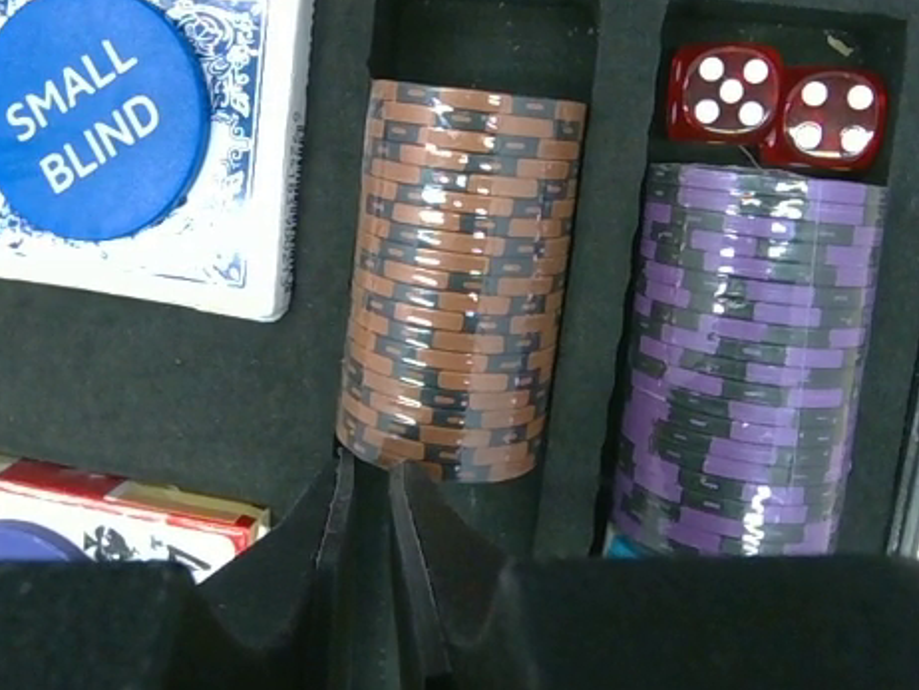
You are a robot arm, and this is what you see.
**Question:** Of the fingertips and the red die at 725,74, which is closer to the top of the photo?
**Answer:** The red die at 725,74 is closer to the top edge than the fingertips.

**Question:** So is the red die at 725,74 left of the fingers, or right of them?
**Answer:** Going by the photo, right.

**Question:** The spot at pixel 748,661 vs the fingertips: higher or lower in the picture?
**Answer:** In the picture, the spot at pixel 748,661 appears lower than the fingertips.

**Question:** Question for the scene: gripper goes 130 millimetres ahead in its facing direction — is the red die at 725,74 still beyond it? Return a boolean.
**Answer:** False

